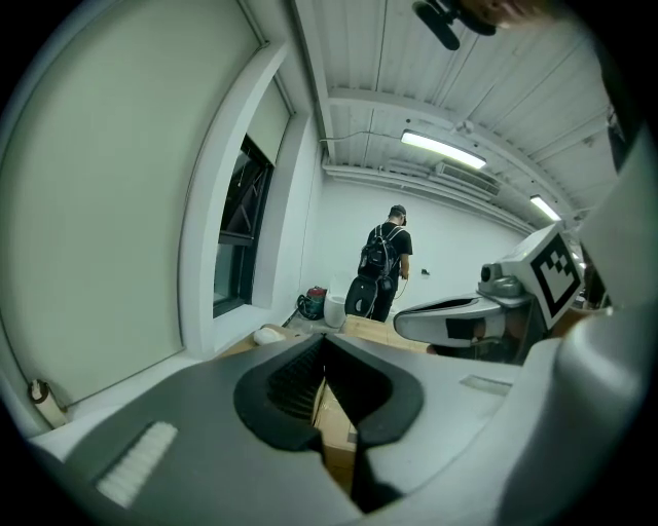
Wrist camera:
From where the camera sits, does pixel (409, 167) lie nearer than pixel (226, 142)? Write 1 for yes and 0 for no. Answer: 0
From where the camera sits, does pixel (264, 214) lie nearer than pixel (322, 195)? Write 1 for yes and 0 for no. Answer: 1
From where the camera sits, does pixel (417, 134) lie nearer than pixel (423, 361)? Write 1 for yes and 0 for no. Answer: 0
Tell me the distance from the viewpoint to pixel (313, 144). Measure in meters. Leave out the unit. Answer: 1.71
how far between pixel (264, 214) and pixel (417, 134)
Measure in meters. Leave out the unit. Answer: 1.91
